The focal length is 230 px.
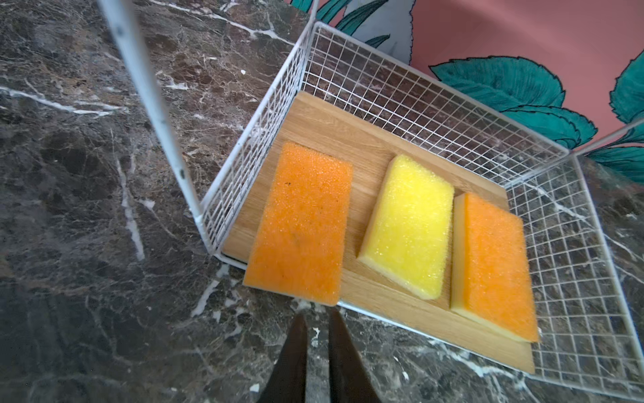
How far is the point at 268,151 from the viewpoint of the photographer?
22.2 cm

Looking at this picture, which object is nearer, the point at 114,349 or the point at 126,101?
the point at 114,349

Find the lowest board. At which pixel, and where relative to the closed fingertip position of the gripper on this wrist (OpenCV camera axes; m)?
(330, 119), offset (0.019, -0.132, 0.166)

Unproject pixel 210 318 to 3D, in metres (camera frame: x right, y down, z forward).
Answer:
(-0.076, 0.084, 0.164)

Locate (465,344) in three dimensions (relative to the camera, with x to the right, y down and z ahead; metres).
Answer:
(0.129, 0.120, 0.194)

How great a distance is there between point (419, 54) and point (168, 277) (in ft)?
1.54

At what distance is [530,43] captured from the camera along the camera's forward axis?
34.5cm

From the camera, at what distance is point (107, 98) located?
210 millimetres

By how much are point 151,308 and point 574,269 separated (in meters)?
0.47

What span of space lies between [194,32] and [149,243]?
0.24 metres

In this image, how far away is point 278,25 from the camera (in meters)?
0.33

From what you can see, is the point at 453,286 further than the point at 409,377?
Yes

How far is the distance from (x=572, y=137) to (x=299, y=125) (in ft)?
1.80

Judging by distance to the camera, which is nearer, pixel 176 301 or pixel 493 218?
pixel 176 301

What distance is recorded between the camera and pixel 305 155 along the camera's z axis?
0.674 feet

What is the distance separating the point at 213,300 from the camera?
0.556ft

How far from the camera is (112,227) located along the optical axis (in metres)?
0.17

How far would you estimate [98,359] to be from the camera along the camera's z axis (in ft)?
0.46
